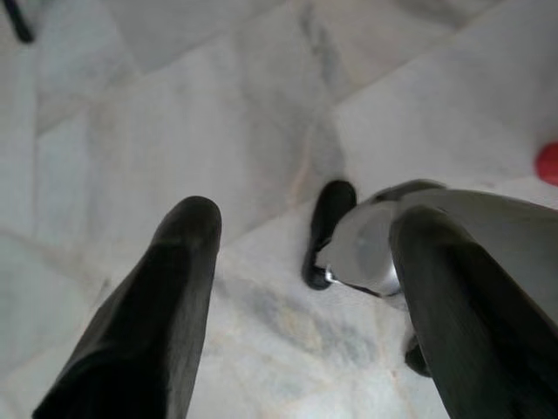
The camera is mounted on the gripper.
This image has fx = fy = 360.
[request] what depth is the point at <120, 257> at
(A) 1172 millimeters (B) 356 millimeters (C) 645 millimeters (D) 196 millimeters
[reply] C
[request] how far between the point at <230, 204> and the point at <261, 214>
(A) 123 millimeters (B) 26 millimeters (C) 57 millimeters
[reply] C
[request] Estimate how far from the lens the point at <57, 140> is.
(A) 631 millimeters (B) 310 millimeters
[reply] A
